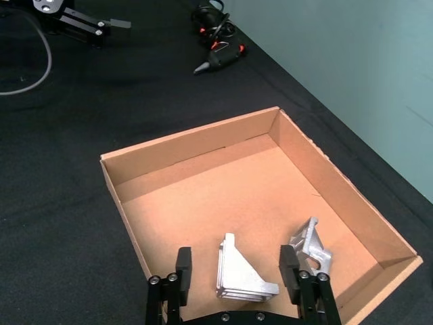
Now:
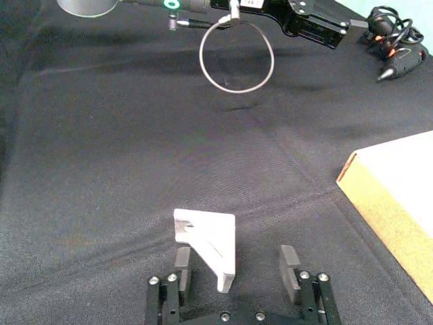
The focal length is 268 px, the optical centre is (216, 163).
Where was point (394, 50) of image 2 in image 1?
[216, 43]
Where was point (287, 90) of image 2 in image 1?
[94, 86]
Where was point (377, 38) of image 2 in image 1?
[201, 30]
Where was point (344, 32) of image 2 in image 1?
[101, 32]
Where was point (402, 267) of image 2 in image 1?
[139, 261]
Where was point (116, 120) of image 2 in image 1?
out of view
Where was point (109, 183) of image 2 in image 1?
out of view
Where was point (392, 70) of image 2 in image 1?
[207, 64]
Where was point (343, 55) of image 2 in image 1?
[173, 45]
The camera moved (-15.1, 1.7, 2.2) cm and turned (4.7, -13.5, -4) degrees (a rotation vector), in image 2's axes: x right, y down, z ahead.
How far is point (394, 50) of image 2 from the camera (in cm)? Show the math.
Match in image 1: (216, 43)
Lens distortion: small
With the camera's turn undone = (216, 43) rotated by (-4.7, 13.5, 4) degrees = (287, 68)
Shift in x = 287 − 394 = -107 px
Pixels from centre = 287 − 216 = 71 px
Depth = (focal length × move right − pixels from centre × move ahead) ÷ shift = (268 × (-15.1) − 71 × 2.2) ÷ (-107) = (-4046.8 − 156.2) ÷ (-107) = -4203 ÷ (-107) = 39.3 cm
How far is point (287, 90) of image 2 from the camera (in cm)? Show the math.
Match in image 1: (94, 86)
Lens distortion: small
With the camera's turn undone = (94, 86) rotated by (-4.7, 13.5, 4) degrees = (170, 108)
Shift in x = 170 − 287 = -117 px
Pixels from centre = 170 − 216 = -46 px
Depth = (focal length × move right − pixels from centre × move ahead) ÷ shift = (268 × (-15.1) − (-46) × 2.2) ÷ (-117) = (-4046.8 − (-101.2)) ÷ (-117) = -3945.6 ÷ (-117) = 33.7 cm
